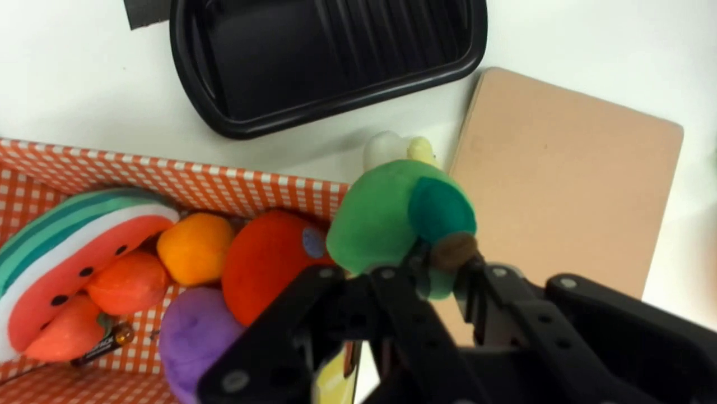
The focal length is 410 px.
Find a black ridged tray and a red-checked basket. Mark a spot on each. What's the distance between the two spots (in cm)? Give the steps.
Black ridged tray: pixel (269, 68), depth ~ 35.0 cm
Red-checked basket: pixel (252, 187), depth ~ 26.5 cm
Offset in the image plane ~ 10.5 cm
Depth offset = 35.0 - 26.5 = 8.5 cm
Straight-line distance = sqrt(offset in the image plane**2 + depth offset**2) = sqrt(10.5**2 + 8.5**2) = 13.5 cm
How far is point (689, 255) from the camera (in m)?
0.341
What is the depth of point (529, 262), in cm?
33.0
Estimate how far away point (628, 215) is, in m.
0.335
